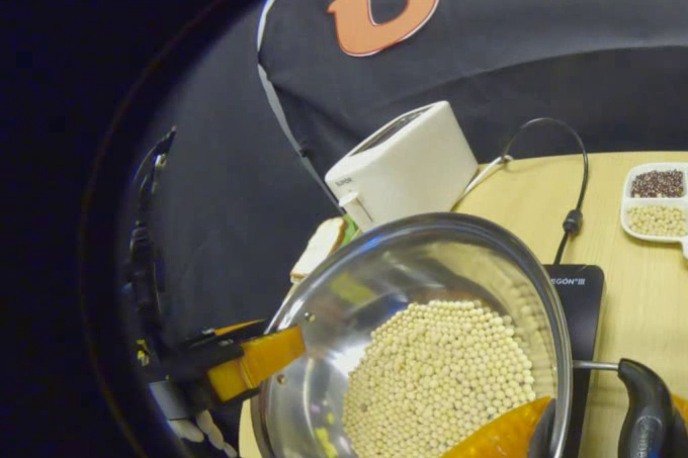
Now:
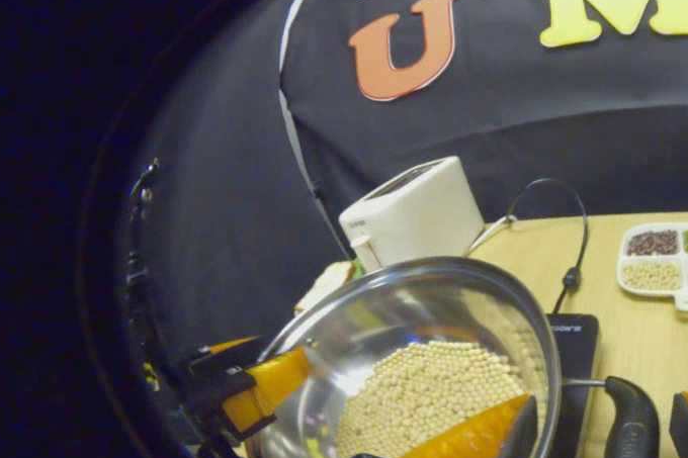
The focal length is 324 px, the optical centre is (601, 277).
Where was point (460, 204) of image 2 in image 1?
[452, 149]
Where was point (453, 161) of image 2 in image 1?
[442, 106]
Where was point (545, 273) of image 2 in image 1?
[545, 216]
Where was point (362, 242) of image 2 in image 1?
[351, 199]
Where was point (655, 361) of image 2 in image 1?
[660, 313]
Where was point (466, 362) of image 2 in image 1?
[468, 324]
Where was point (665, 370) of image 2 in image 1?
[670, 324]
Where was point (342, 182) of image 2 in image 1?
[329, 138]
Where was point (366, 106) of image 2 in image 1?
[347, 63]
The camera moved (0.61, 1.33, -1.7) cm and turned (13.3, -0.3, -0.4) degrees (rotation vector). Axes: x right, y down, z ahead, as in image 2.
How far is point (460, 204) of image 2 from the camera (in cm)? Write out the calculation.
Match in image 1: (452, 149)
Lens distortion: too large to triangulate
Depth by eye: about 50.2 cm
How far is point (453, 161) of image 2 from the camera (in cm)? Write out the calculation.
Match in image 1: (442, 106)
Lens distortion: too large to triangulate
Depth by eye: about 47.5 cm
